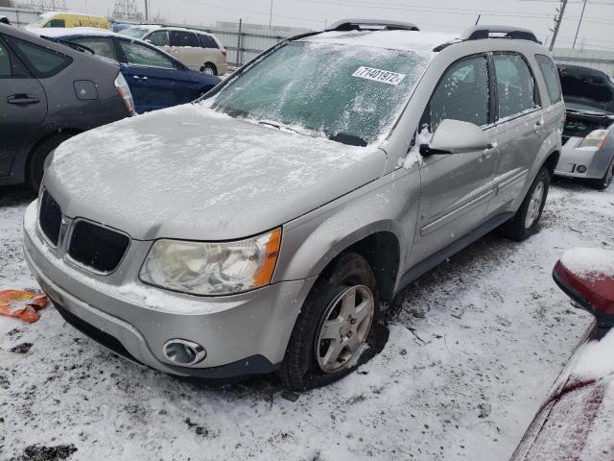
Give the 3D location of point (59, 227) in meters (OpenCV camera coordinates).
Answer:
(-1.10, -0.01, 2.10)

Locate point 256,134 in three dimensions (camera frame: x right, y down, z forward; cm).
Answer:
(-28, -52, 260)

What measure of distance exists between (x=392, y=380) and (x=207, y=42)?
51.6 feet

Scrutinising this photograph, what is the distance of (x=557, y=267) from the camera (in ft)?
5.89

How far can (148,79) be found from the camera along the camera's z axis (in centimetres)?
707

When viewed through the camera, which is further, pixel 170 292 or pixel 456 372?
pixel 456 372

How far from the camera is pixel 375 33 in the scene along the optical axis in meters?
3.29

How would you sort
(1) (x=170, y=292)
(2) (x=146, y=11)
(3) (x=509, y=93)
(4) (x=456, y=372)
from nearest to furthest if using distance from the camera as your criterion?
(1) (x=170, y=292), (4) (x=456, y=372), (3) (x=509, y=93), (2) (x=146, y=11)

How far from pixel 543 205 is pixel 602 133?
2.45m

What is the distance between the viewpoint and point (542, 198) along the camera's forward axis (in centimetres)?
466

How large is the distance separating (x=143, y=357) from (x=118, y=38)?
21.0ft

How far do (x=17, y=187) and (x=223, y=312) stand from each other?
397 cm

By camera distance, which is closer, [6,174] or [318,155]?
[318,155]

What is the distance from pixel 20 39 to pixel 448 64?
3.51m

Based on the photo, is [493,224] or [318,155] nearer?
[318,155]

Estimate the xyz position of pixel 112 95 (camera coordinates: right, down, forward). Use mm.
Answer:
(-1802, -1250, 4398)

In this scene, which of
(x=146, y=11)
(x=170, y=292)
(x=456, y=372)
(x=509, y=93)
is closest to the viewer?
(x=170, y=292)

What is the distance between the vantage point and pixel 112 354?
2.48 m

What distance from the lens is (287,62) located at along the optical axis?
3225mm

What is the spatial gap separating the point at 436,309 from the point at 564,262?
1.55 m

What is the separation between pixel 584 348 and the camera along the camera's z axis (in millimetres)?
1580

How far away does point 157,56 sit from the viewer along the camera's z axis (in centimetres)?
747

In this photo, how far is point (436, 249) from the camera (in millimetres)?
2996
